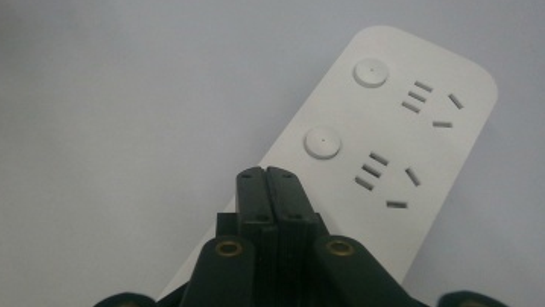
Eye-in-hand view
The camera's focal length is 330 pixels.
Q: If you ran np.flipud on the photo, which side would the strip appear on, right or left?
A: right
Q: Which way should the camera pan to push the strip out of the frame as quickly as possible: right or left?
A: left
